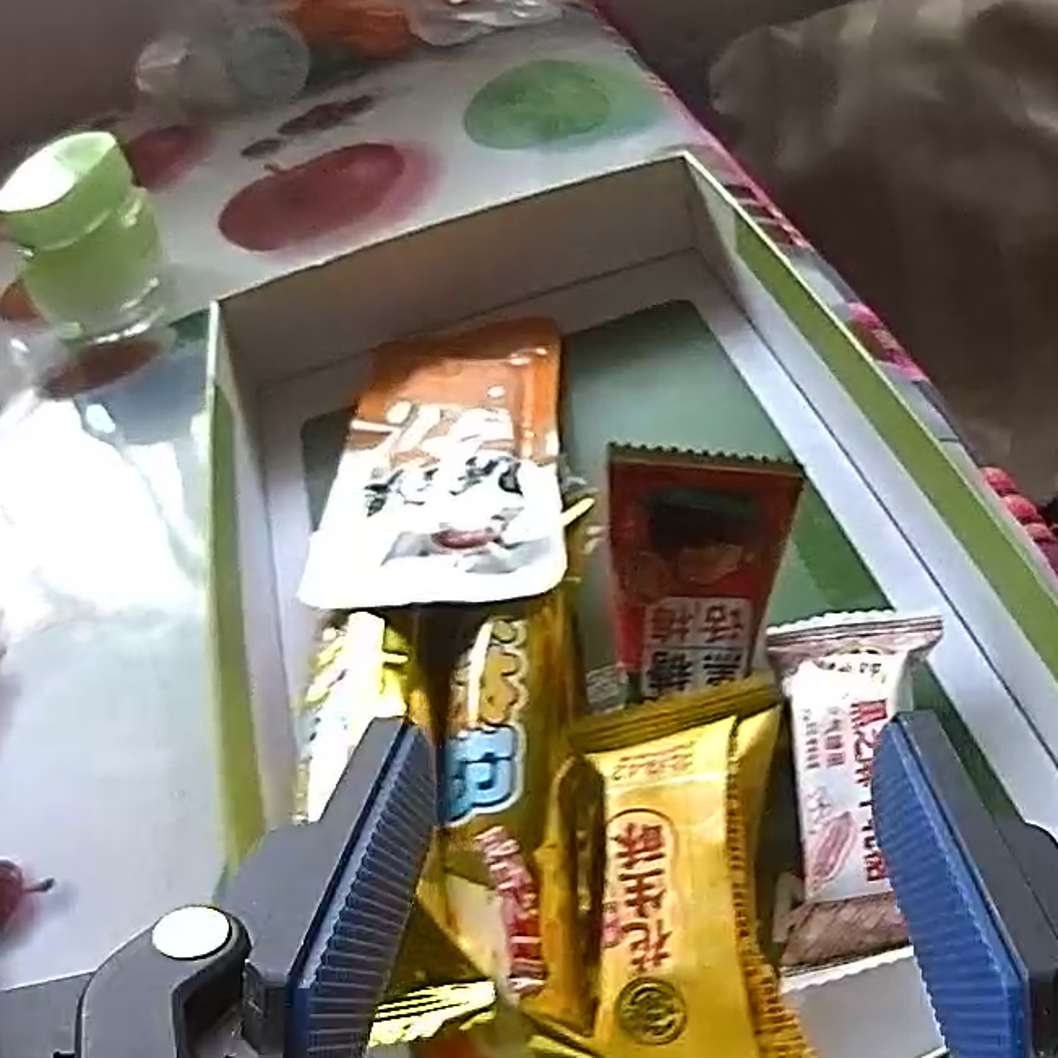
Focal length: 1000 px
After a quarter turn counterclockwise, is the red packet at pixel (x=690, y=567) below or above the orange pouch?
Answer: above
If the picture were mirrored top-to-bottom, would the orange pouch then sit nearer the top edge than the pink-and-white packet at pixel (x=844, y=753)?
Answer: no
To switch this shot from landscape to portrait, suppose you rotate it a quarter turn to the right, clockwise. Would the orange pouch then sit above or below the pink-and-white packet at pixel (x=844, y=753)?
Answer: above
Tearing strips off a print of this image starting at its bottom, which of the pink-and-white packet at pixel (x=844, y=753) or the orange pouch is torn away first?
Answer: the pink-and-white packet
